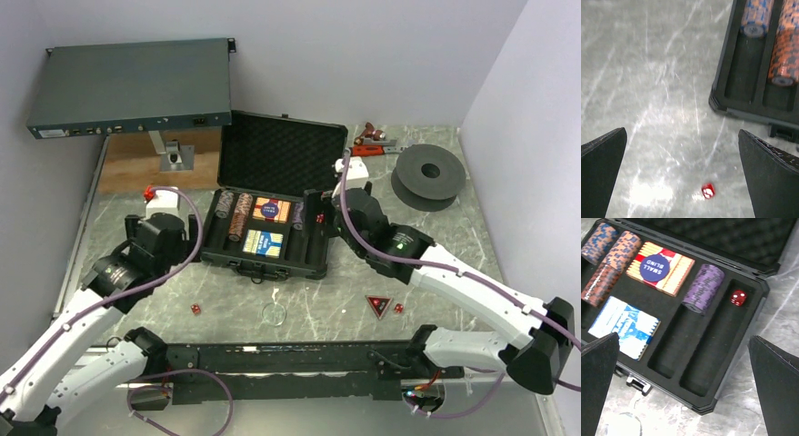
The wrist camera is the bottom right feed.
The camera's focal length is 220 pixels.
I'm about to grab the round button at pixel x=654, y=266. How wide is it?
4.8 centimeters
The round button at pixel x=654, y=266 is how far from the camera?
34.8 centimeters
Please tell me the depth of the blue deck at pixel x=623, y=325 as seen from the camera.
32.8 centimeters
